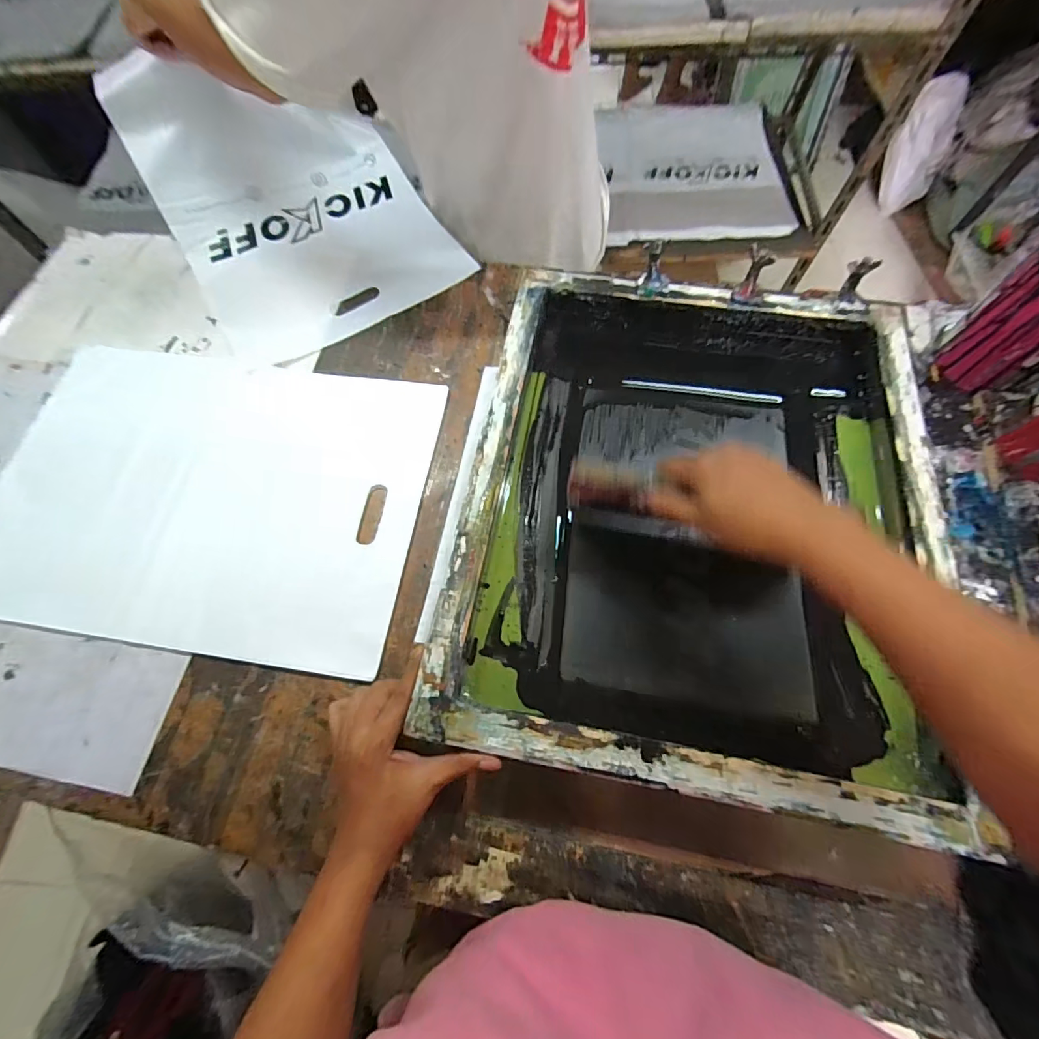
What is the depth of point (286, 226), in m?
0.587
